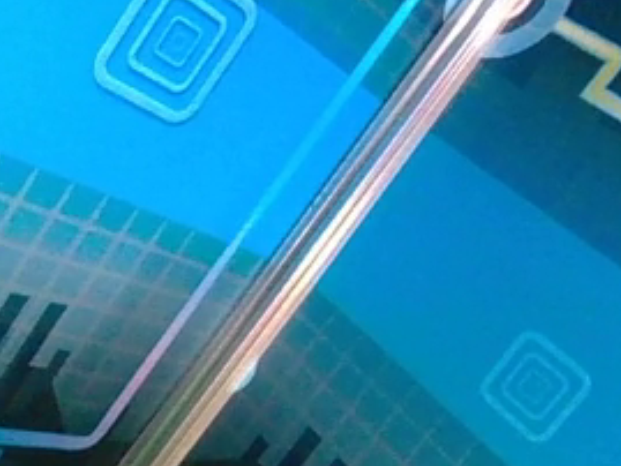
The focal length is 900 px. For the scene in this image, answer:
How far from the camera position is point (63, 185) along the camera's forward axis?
68.0cm

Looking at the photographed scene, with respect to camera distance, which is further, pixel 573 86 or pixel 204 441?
pixel 204 441

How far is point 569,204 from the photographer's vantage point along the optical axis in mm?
796

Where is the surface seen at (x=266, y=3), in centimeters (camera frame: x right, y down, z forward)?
(-3.5, -17.9, 71.3)

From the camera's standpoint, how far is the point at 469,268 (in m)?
0.830

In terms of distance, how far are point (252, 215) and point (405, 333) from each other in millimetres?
181

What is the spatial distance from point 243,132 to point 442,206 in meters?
0.206

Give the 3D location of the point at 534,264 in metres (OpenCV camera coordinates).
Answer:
(0.194, 0.028, 0.801)

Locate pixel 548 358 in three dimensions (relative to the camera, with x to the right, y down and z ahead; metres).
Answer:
(0.201, 0.108, 0.776)

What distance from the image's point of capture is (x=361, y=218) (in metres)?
0.894

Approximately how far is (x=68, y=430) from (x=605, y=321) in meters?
0.503

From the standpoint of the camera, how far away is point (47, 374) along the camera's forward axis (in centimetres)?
78.9

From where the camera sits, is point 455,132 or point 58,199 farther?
point 455,132

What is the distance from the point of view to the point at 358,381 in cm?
86.2

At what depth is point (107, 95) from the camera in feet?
2.162

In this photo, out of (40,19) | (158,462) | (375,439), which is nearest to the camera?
(40,19)

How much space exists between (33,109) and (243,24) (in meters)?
0.182

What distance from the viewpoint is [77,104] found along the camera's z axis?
0.647 metres

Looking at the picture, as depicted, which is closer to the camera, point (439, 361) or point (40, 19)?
point (40, 19)

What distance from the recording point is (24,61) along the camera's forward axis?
0.597 m

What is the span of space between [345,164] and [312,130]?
66 millimetres

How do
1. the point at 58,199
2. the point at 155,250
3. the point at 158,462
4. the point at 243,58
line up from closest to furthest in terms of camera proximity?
the point at 58,199 → the point at 243,58 → the point at 155,250 → the point at 158,462

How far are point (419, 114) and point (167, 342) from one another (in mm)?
328
